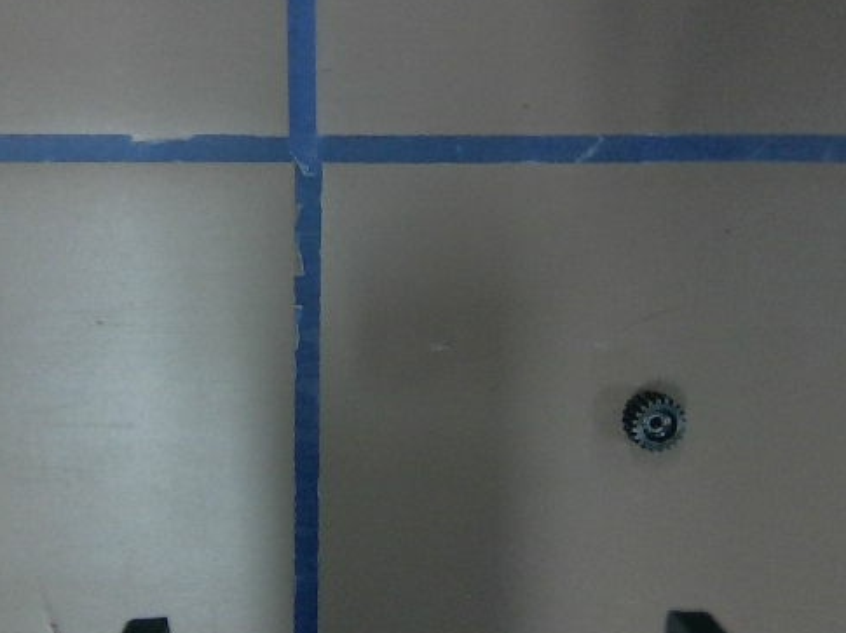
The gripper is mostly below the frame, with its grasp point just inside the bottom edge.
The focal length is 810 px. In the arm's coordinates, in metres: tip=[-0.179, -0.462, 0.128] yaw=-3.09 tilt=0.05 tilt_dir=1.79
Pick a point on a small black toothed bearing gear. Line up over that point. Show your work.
Small black toothed bearing gear: at (653, 417)
Going straight down, the gripper lands at: (381, 423)
Gap right in the picture ≈ 0.104 m
Gap up in the picture ≈ 0.002 m
Picture right, in the arm's axes = (cos(yaw), sin(yaw)) = (cos(-3.09), sin(-3.09)) = (-0.999, -0.052)
Picture up, in the arm's axes = (-sin(yaw), cos(yaw)) = (0.052, -0.999)
Move = gap right × picture right + gap up × picture up = 0.104 × (-0.999, -0.052) + 0.002 × (0.052, -0.999) = (-0.104, -0.007) m
Target = tip + move = (-0.179, -0.462) + (-0.104, -0.007) = (-0.283, -0.469) m
Distance to move = √((-0.104)² + (-0.007)²) = 0.104 m
Lined up before moving (within 0.02 m)? 0.104 ≥ 0.02, so no
